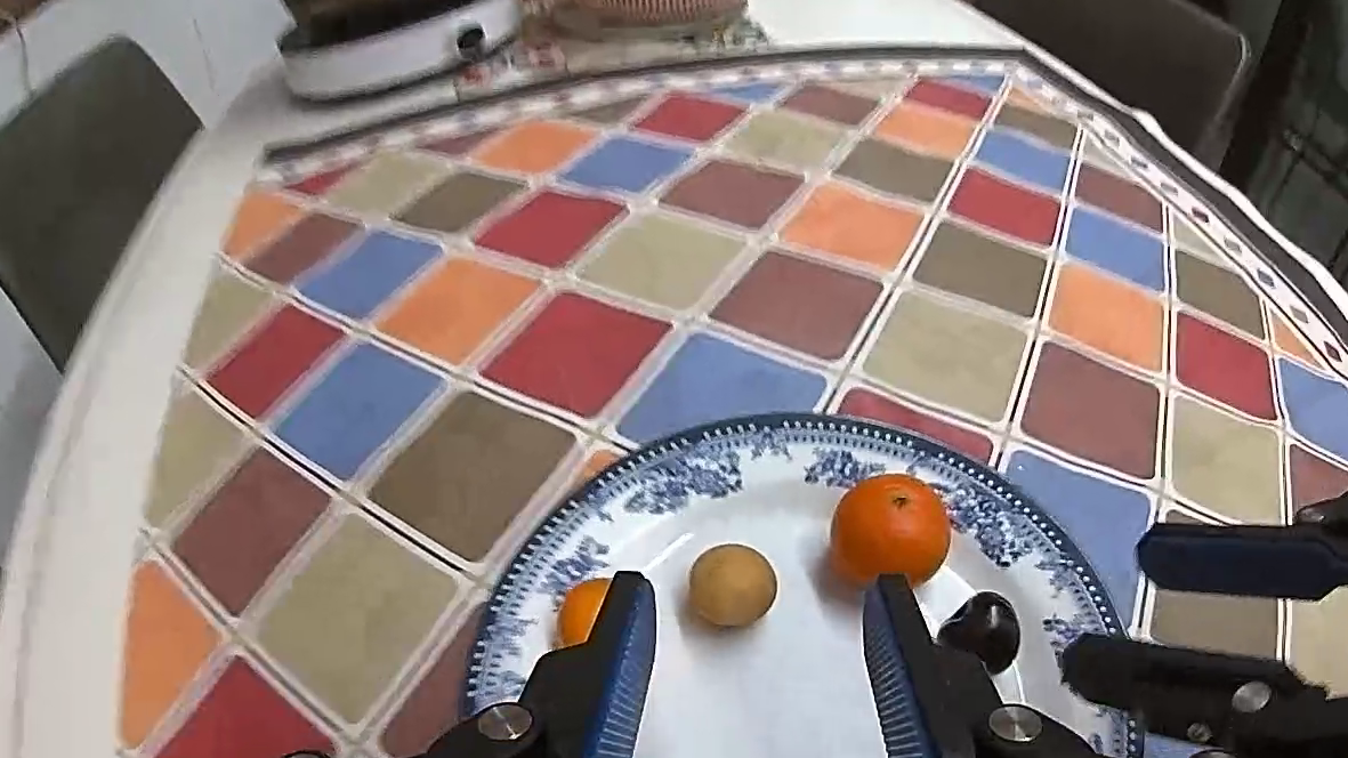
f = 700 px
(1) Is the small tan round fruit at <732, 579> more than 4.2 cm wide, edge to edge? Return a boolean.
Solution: false
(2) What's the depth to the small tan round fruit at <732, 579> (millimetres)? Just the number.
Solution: 215
